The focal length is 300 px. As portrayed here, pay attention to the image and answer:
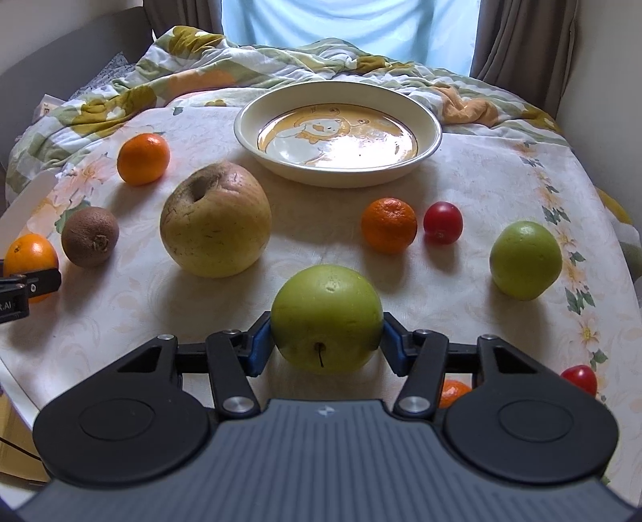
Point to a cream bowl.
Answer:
[248,133]

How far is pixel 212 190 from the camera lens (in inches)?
6.06

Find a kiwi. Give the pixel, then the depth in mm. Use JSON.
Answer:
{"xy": [90, 237], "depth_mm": 170}

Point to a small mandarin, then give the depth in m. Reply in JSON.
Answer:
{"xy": [389, 225], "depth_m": 0.184}

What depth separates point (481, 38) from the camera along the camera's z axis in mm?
954

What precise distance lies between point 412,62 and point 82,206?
46.93 inches

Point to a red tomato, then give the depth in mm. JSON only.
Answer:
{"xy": [443, 222], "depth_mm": 196}

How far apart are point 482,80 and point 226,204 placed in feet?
4.63

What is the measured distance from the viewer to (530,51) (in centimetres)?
86.0

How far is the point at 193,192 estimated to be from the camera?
0.546ft

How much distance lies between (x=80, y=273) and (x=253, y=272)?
157 mm

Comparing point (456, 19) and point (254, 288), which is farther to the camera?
point (456, 19)

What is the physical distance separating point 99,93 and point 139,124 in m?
0.78

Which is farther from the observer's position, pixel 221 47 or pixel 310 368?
pixel 221 47

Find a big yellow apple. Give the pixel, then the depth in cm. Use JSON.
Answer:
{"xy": [215, 221], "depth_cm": 14.8}

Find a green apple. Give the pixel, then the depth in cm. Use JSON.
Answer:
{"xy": [327, 313], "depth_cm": 10.9}

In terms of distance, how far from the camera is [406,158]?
26.3 cm

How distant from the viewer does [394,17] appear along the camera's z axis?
1.09 metres

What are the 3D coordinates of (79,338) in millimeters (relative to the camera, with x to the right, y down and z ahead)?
(-174, 65, 151)

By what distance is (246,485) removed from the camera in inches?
1.37

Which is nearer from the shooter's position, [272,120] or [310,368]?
[310,368]

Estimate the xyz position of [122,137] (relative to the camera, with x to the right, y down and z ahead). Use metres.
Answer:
(-0.279, -0.150, 0.325)

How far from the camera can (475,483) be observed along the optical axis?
32mm
